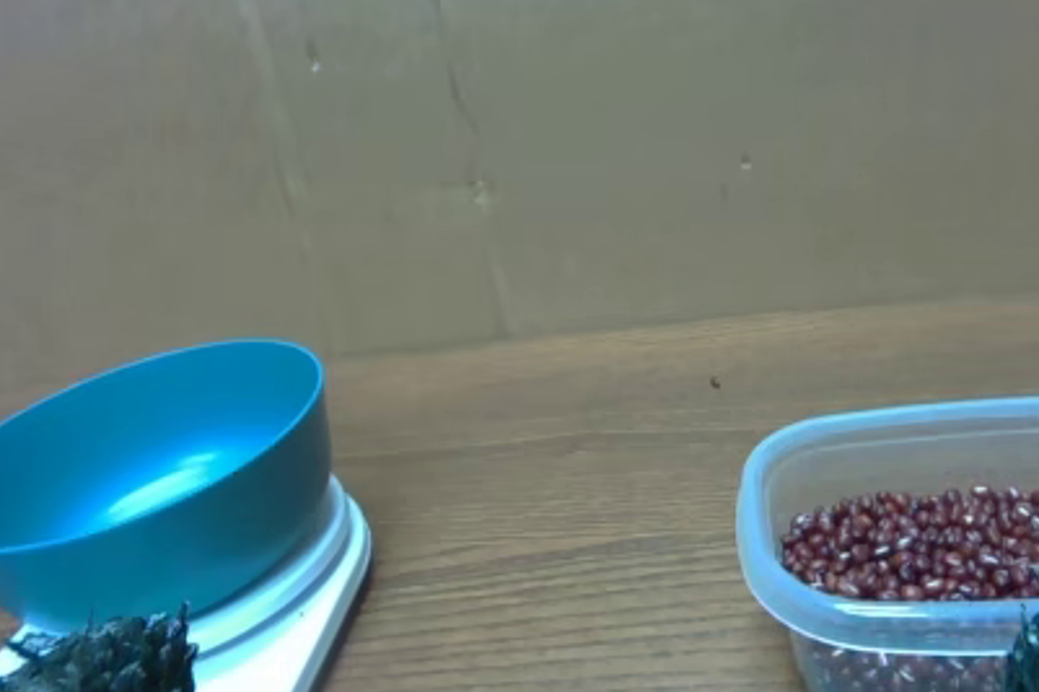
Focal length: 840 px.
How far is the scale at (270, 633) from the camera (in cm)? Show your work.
Actual size ≈ 5.7 cm
Opposite edges: (189, 623), (315, 682)
Size in the image = sqrt((315 - 189)^2 + (682 - 623)^2) = 139 px
Depth = focal length * actual size / size in the image = 840 * 5.7 / 139 = 34.4 cm
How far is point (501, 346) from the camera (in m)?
0.647
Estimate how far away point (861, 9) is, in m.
0.530
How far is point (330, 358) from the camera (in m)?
0.682
